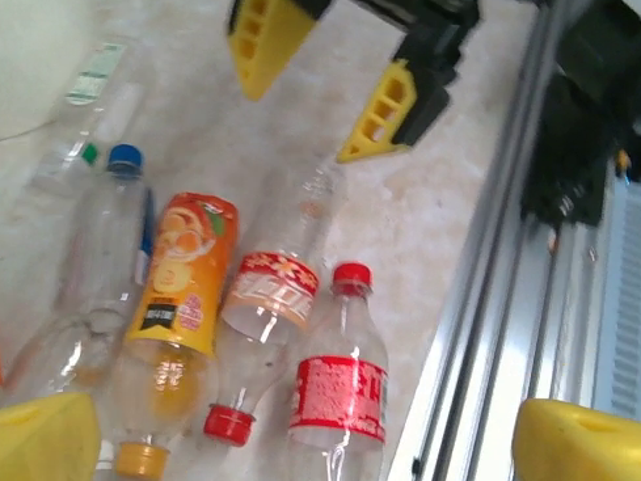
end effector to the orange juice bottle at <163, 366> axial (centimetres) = 19
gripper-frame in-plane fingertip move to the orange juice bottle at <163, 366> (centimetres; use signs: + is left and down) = [9, 15]
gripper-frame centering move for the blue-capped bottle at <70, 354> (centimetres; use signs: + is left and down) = [16, 15]
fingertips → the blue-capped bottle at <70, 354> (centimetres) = 30
